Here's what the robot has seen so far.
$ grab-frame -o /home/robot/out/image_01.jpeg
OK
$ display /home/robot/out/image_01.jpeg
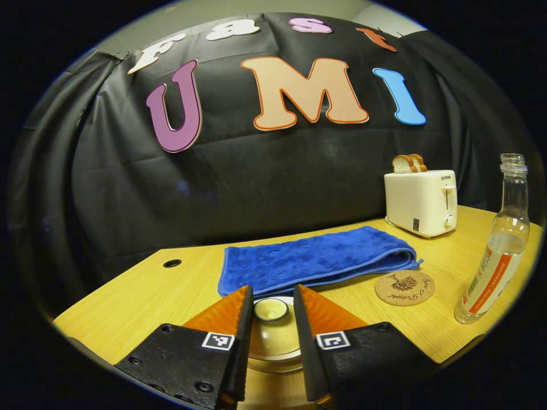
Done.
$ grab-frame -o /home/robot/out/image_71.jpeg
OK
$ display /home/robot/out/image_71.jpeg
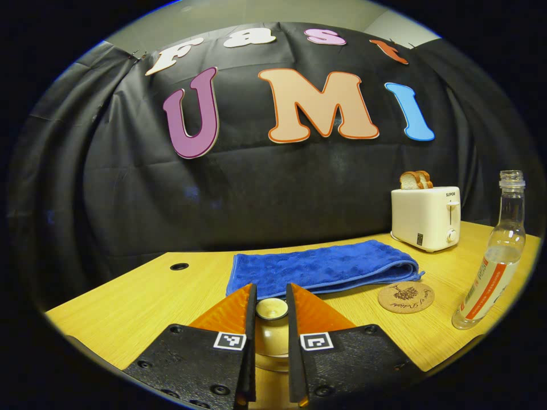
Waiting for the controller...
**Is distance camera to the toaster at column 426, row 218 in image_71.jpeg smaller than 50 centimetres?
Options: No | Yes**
Yes

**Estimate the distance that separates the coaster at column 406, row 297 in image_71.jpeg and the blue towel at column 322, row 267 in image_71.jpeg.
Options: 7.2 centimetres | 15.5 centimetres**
15.5 centimetres

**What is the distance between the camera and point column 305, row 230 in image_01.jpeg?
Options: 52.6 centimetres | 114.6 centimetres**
52.6 centimetres

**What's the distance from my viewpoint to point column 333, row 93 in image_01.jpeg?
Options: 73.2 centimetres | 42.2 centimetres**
42.2 centimetres

